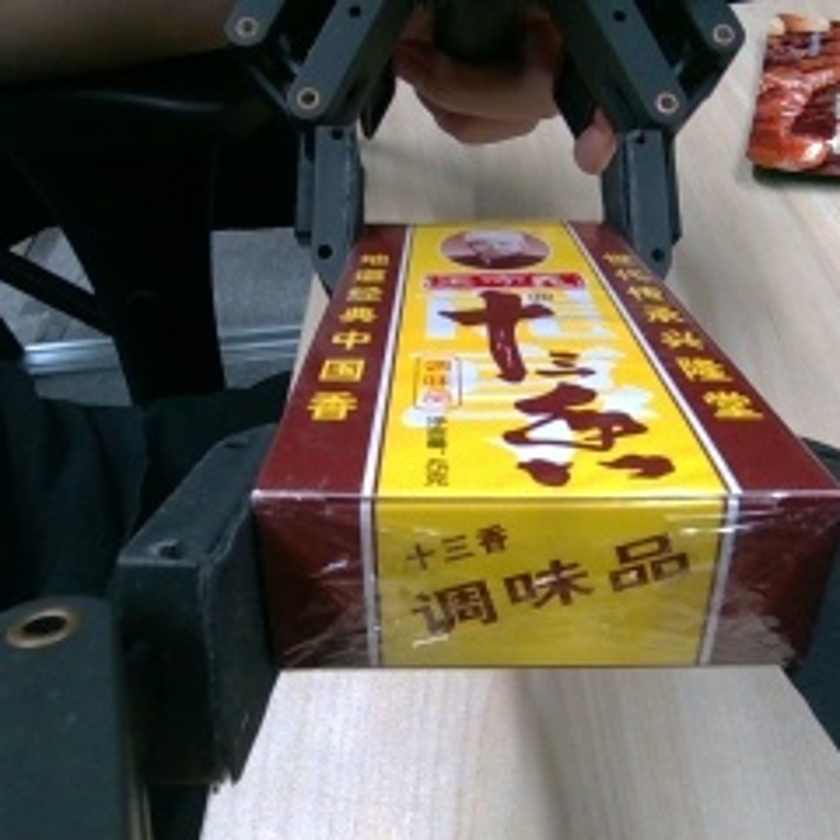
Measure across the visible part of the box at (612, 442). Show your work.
True size ≈ 5.7 cm
Opposite edges: (274, 445), (799, 441)
Apparent size = √((799 - 274)² + (445 - 441)²) = 525 px
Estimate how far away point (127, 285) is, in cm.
44.4
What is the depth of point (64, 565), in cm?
26.2
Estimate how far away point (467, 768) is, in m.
0.166
